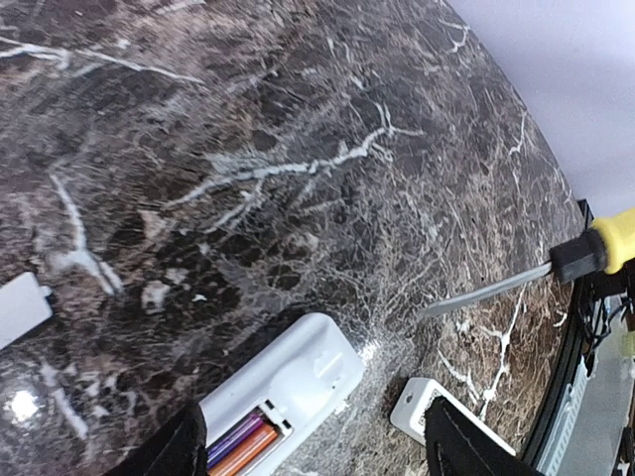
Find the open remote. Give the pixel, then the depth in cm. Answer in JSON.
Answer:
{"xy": [293, 377], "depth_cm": 15.1}

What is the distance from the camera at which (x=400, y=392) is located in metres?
0.202

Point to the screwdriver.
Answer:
(496, 290)

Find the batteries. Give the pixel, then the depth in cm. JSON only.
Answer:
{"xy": [240, 444], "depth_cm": 13.2}

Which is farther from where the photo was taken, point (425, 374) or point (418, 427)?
point (425, 374)

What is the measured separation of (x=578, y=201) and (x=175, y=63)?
27.94 inches

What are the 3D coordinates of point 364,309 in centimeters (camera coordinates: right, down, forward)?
(3.4, 4.3, 20.5)

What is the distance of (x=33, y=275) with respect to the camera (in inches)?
4.83

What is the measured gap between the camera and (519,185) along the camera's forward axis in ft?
1.190

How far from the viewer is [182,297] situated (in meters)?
0.157

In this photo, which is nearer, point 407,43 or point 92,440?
point 92,440

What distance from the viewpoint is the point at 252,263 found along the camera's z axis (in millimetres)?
179

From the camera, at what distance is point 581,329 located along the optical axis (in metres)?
0.372

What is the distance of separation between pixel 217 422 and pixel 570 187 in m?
0.652

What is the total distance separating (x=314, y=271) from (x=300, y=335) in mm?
44

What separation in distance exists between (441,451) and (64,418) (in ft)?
0.505

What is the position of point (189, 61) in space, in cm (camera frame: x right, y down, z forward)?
(-7.8, -11.5, 19.2)

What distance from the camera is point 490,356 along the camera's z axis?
0.839ft

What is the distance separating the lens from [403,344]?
21.3cm

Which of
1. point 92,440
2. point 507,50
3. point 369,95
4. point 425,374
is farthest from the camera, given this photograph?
point 507,50
